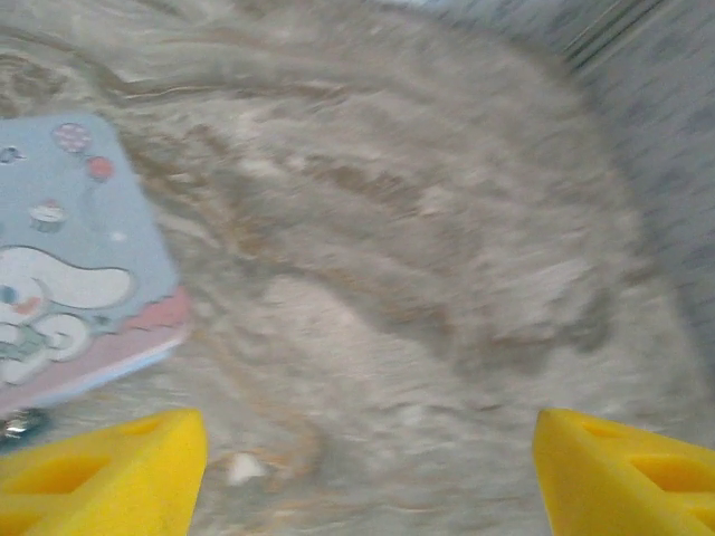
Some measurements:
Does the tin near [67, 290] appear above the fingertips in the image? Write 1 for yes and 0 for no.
1.
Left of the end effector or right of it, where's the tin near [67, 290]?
Left.
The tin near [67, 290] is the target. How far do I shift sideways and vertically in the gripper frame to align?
Left by 13.2 centimetres; down by 2.3 centimetres.
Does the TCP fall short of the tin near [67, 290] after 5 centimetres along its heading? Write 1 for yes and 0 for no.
1
